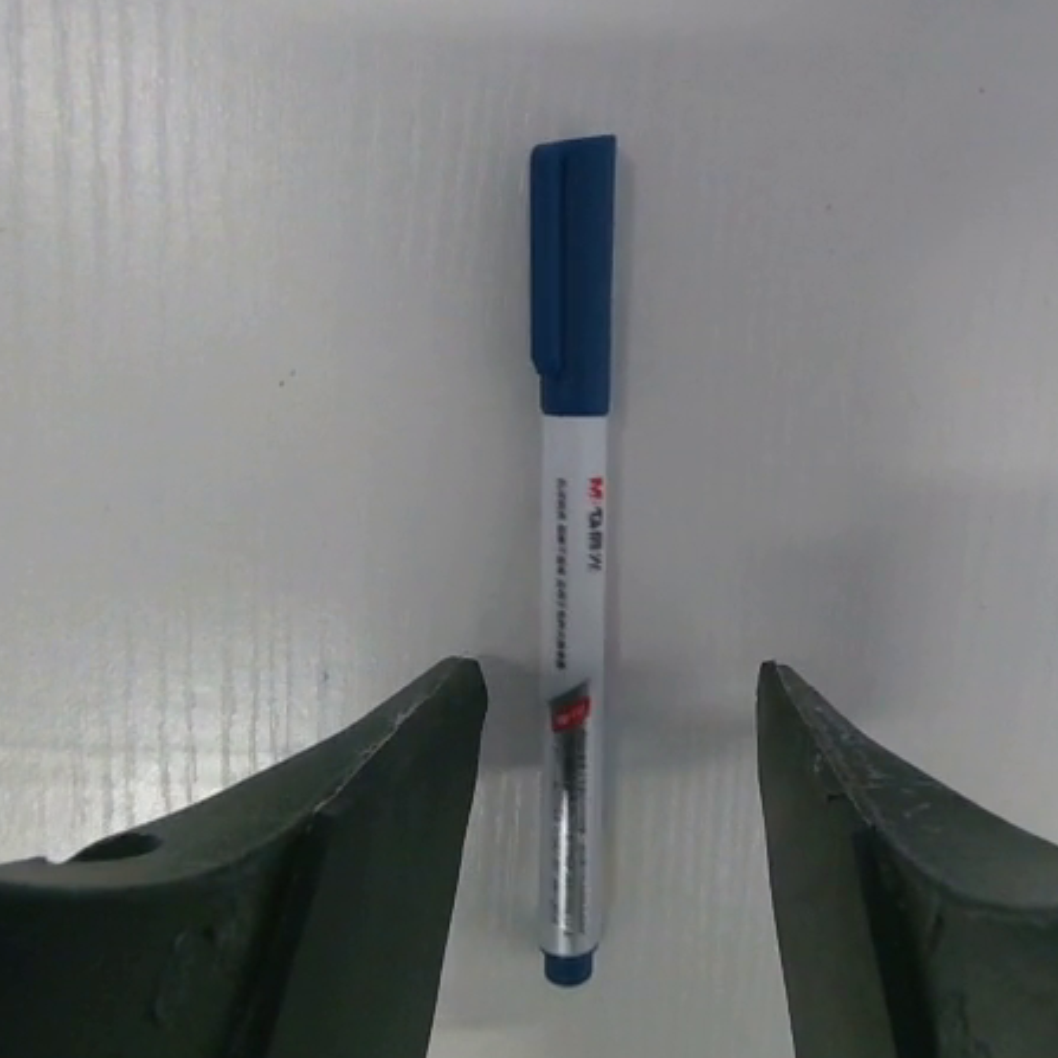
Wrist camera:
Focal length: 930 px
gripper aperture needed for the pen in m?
0.011
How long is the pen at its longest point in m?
0.141
